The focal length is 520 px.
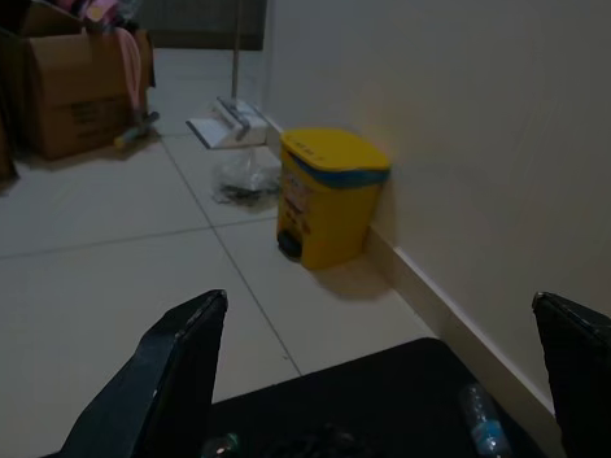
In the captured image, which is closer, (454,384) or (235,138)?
(454,384)

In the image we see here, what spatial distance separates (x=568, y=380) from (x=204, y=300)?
71 millimetres

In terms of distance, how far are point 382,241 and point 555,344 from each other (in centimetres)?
102.4

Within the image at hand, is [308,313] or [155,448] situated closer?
[155,448]

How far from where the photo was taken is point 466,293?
0.932 meters

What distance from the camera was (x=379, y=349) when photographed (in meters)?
0.942

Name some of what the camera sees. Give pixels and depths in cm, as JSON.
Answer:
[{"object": "yellow bin", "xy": [330, 188], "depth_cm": 100.0}]

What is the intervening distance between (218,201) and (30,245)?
0.413m

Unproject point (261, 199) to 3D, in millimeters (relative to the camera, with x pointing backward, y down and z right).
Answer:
(-1288, -73, -106)

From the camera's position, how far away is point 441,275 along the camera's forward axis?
0.984 metres

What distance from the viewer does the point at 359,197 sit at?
105.3cm

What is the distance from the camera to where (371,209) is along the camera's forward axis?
1105 mm

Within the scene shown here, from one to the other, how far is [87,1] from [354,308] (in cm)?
94.7

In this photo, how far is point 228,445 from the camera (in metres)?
0.703

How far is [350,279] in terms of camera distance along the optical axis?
1.098 meters

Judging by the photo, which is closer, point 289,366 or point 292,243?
point 289,366

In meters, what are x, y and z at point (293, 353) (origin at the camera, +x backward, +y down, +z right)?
(-0.908, 0.221, -0.019)

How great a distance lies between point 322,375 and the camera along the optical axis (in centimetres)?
86.6
